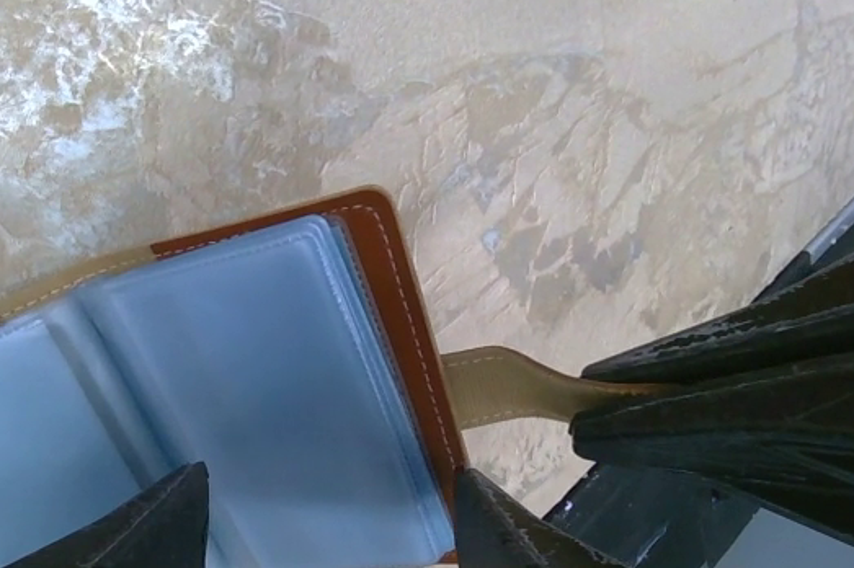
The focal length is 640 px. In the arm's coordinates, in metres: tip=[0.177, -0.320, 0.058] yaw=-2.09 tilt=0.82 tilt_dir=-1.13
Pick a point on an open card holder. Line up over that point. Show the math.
Open card holder: pixel (271, 361)
Where the gripper would land: (320, 474)
Gap right in the picture ≈ -0.011 m
Gap up in the picture ≈ 0.028 m
Picture right, in the arm's axes = (cos(yaw), sin(yaw)) = (cos(-2.09), sin(-2.09)) = (-0.496, -0.868)
Picture up, in the arm's axes = (-sin(yaw), cos(yaw)) = (0.868, -0.496)
Move = gap right * picture right + gap up * picture up = -0.011 * (-0.496, -0.868) + 0.028 * (0.868, -0.496) = (0.030, -0.004) m
Target = tip + move = (0.177, -0.320) + (0.030, -0.004) = (0.207, -0.324) m
Distance to move = sqrt(0.030^2 + (-0.004)^2) = 0.030 m
Already lined up (within 0.02 m)? 0.030 >= 0.02, so no
